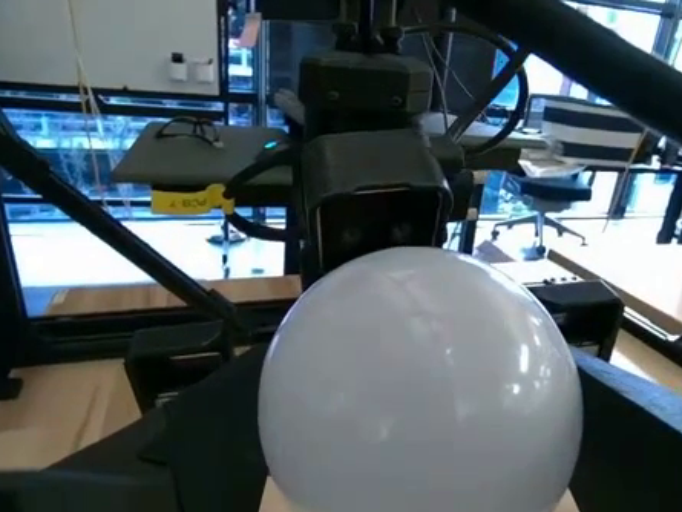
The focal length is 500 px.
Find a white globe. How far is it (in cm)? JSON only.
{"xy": [419, 420], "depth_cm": 7.3}
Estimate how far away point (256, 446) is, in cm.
8.6
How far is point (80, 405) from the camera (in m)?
0.45
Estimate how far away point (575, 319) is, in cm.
19.2
